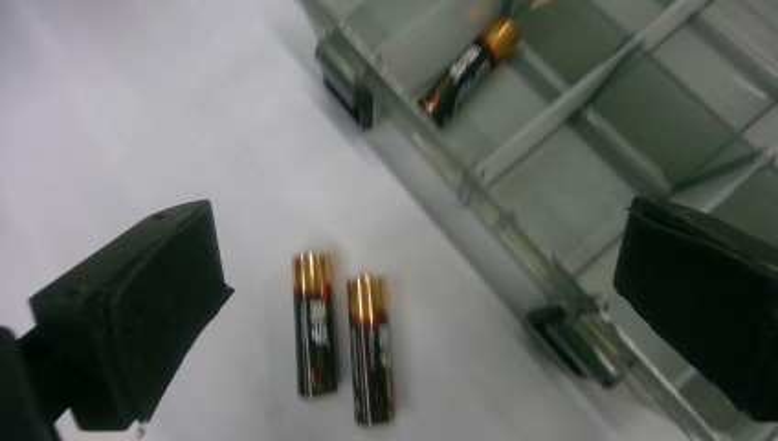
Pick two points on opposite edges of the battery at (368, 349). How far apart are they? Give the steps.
True size ≈ 1.3 cm
Opposite edges: (350, 350), (389, 348)
Size in the image = √((389 - 350)² + (350 - 348)²) = 39 px
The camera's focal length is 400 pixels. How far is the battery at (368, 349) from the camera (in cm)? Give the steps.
Distance from the camera = focal length · true size / size in the image = 400 · 1.3 / 39 = 13.3 cm
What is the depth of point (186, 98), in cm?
17.3
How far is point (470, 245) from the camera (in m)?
0.15
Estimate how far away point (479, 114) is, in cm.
16.0
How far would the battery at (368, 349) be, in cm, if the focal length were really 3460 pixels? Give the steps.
Distance from the camera = focal length · true size / size in the image = 3460 · 1.3 / 39 = 115.3 cm
